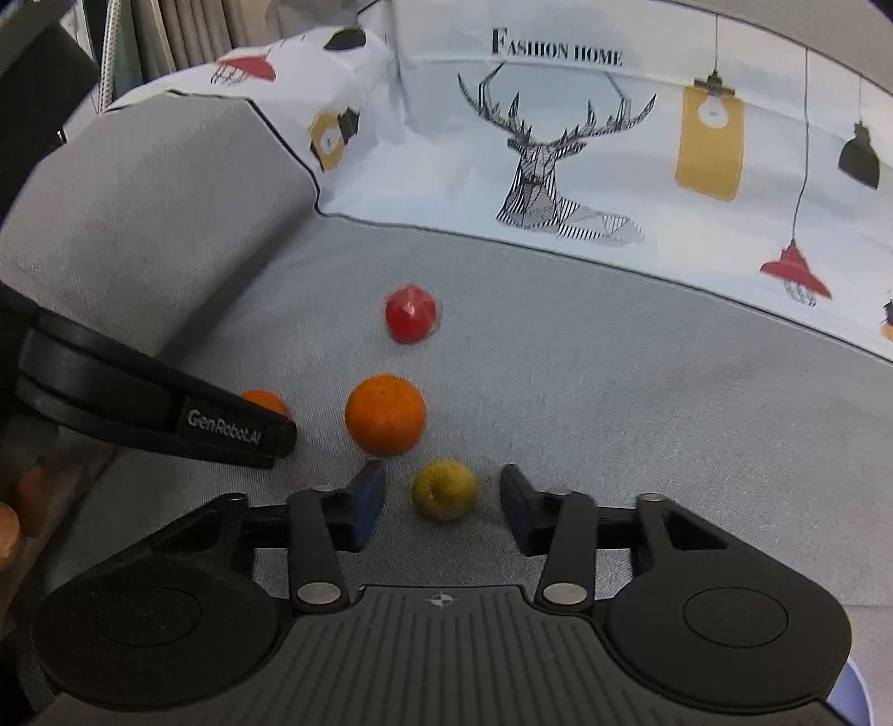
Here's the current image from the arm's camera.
the small yellow-green fruit @ <445, 490> breadth: 3 centimetres
depth at the red fruit @ <412, 314>: 24 centimetres
gripper opening for the red fruit @ <412, 314>: 3 centimetres
